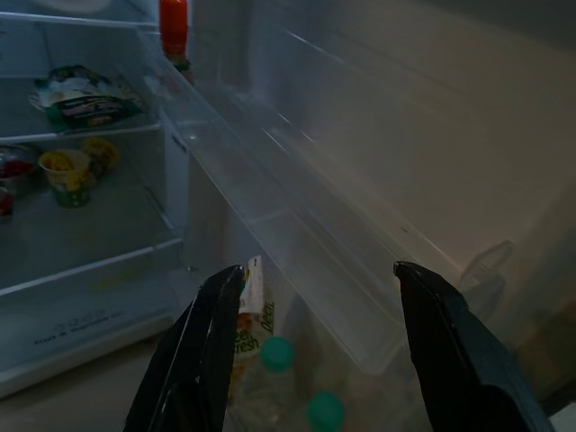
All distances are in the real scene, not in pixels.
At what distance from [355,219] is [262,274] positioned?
4.97 inches

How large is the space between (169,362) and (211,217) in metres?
0.482

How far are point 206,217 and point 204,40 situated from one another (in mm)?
250

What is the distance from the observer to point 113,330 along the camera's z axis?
716mm

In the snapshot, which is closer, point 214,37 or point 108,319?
point 214,37

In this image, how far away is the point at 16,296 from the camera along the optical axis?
55.8 centimetres

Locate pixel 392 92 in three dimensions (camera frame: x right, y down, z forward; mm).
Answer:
(64, -70, 220)

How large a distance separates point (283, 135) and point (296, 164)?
0.123 feet

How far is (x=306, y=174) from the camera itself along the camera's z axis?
0.966 ft

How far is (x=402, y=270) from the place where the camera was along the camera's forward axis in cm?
10.2

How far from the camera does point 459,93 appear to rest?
0.186 m

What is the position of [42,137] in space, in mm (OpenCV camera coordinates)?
(-364, -105, 539)

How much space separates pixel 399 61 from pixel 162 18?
0.242m

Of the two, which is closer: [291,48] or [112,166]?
[291,48]

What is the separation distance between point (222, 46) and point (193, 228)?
0.897 feet

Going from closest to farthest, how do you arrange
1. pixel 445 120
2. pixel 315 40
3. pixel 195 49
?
pixel 445 120 < pixel 315 40 < pixel 195 49

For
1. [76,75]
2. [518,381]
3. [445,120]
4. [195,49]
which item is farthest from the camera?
[76,75]

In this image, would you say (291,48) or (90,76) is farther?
(90,76)

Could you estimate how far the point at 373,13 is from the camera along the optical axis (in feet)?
0.721

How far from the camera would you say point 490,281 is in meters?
0.172

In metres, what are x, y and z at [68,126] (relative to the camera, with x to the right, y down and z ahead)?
(-0.338, -0.126, 0.561)

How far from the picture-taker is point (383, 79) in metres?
0.224

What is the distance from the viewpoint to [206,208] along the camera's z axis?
53.5 cm
